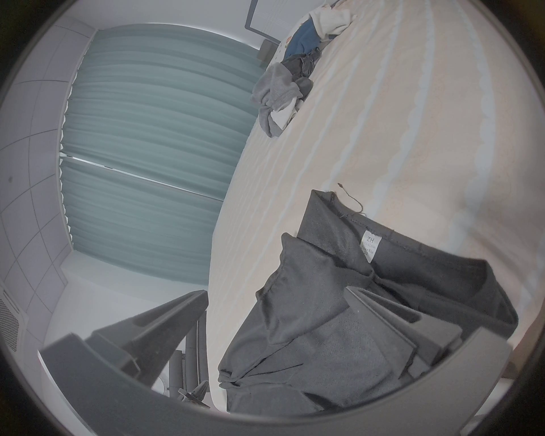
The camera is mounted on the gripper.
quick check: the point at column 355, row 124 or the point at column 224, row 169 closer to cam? the point at column 355, row 124
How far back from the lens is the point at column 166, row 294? roughly 180.2 centimeters
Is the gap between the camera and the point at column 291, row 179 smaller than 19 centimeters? no
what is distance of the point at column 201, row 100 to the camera roughly 112.6 centimeters
